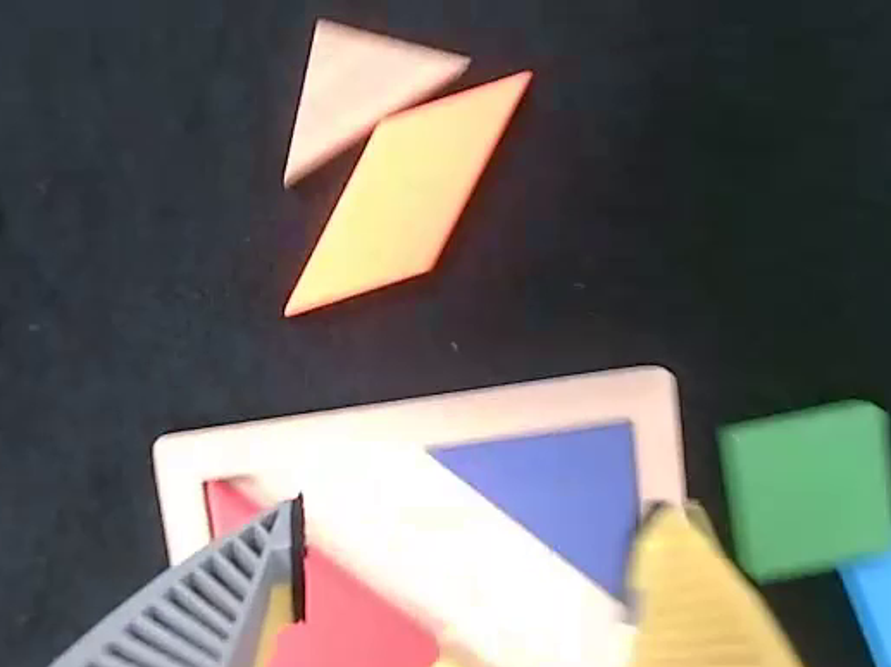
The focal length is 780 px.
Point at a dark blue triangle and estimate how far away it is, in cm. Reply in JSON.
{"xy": [564, 483], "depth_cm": 18.6}
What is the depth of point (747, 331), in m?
0.184
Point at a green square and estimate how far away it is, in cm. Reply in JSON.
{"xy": [805, 473], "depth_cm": 18.0}
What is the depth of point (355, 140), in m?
0.178
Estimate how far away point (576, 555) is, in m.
0.189
